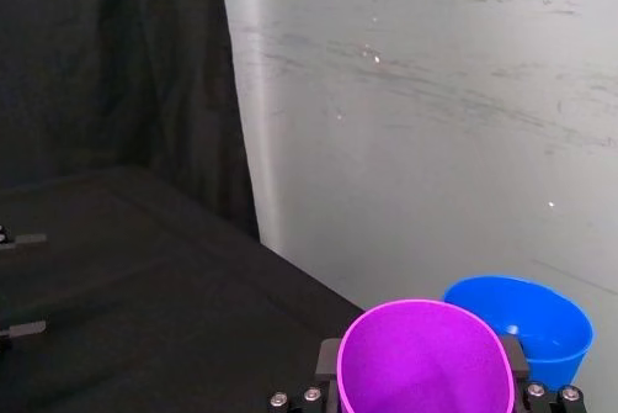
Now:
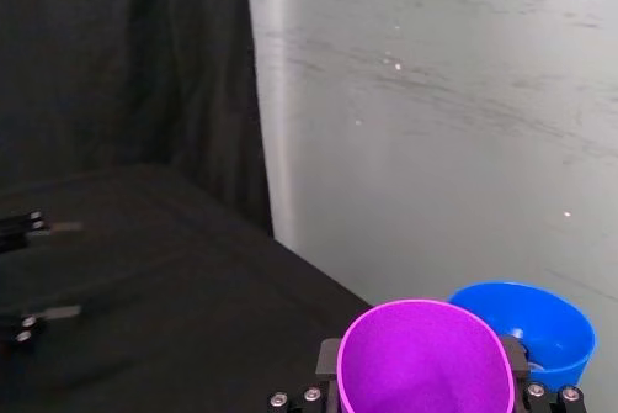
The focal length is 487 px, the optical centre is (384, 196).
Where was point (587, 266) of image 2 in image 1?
[573, 256]
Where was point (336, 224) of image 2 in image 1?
[321, 221]
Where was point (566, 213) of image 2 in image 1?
[551, 204]
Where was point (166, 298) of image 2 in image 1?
[145, 306]
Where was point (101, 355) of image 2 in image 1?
[77, 368]
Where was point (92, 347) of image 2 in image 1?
[68, 359]
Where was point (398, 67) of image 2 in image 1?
[377, 59]
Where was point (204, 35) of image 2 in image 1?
[179, 32]
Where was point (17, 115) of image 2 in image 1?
out of view
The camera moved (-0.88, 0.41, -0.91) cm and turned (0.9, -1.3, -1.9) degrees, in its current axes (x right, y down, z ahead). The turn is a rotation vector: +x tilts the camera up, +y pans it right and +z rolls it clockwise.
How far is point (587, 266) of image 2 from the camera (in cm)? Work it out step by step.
Match in image 1: (573, 256)
Lens distortion: small
Corrected for the turn = (573, 256) rotated by (-0.9, 1.3, 1.9) degrees = (584, 271)
Parallax in y = 271 - 266 = 5 px, too small to triangulate
Depth by eye ≈ 64.1 cm
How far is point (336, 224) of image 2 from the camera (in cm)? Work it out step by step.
Match in image 1: (321, 221)
Lens distortion: small
Corrected for the turn = (321, 221) rotated by (-0.9, 1.3, 1.9) degrees = (331, 227)
Parallax in x = 331 - 336 = -5 px, too small to triangulate
Depth by eye ≈ 100.9 cm
